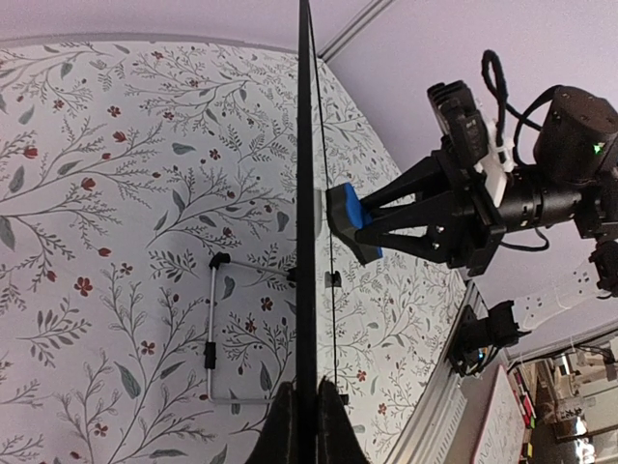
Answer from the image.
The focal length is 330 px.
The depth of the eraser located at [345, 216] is 23 centimetres.
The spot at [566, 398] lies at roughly 71 centimetres from the camera.
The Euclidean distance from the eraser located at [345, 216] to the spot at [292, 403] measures 16 centimetres.
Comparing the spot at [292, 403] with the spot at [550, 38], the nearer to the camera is the spot at [292, 403].
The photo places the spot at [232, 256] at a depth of 36 centimetres.
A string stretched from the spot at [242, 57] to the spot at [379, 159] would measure 37 centimetres.
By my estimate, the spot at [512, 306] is 52 centimetres from the camera.
